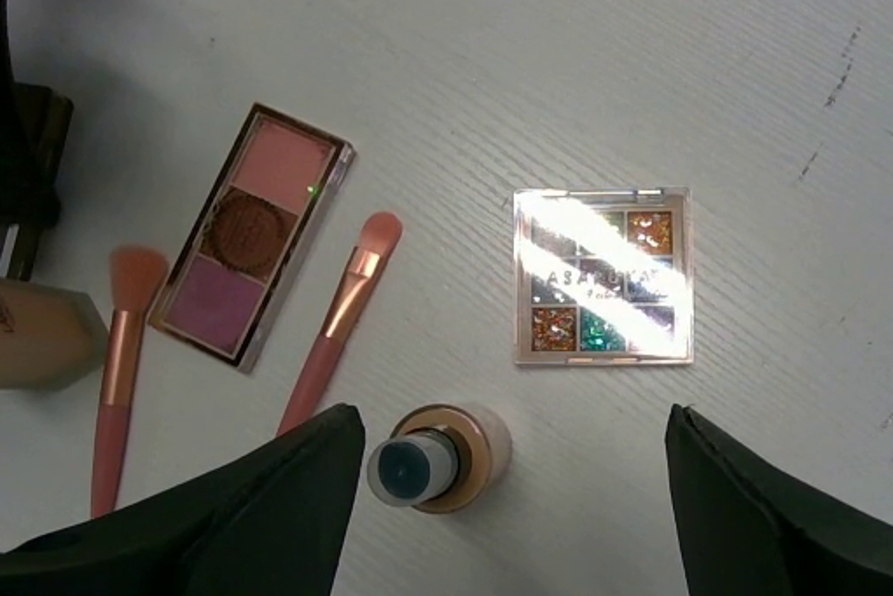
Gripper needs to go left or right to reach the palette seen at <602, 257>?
right
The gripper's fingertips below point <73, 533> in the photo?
no
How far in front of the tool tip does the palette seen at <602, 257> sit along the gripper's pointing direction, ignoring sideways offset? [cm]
12.3 cm
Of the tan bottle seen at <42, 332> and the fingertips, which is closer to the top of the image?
the tan bottle seen at <42, 332>
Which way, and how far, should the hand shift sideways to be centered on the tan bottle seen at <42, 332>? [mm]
left 184 mm
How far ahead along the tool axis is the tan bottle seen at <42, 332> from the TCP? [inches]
3.3 in
